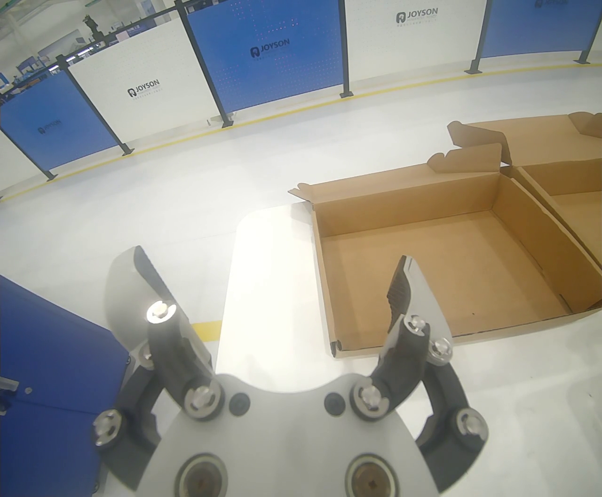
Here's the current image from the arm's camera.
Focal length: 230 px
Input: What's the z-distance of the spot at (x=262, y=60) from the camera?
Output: Its depth is about 247 cm.
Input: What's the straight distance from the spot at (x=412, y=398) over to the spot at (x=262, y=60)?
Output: Straight line: 324 cm.
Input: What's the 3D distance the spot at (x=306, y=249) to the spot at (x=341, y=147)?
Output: Around 187 cm, point to point.
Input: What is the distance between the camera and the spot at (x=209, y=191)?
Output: Maybe 202 cm.
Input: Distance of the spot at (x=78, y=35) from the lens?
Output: 220 cm from the camera.
